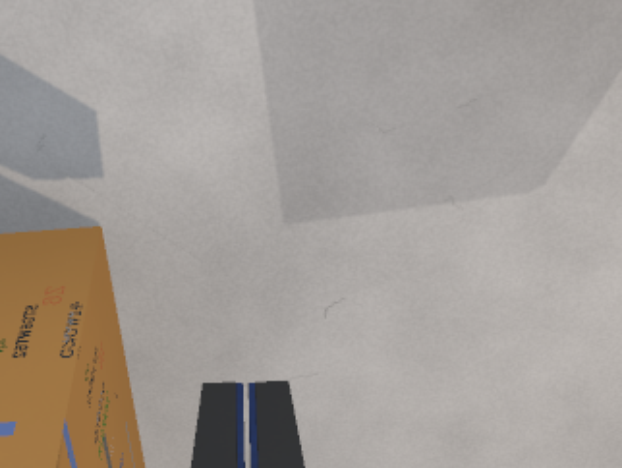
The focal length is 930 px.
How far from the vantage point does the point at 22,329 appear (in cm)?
15.1

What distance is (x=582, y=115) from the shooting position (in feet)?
0.57

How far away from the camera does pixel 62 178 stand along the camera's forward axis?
0.563ft

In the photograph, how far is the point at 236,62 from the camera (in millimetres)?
162

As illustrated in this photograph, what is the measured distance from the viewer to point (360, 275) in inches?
7.47

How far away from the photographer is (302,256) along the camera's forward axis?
0.610 feet
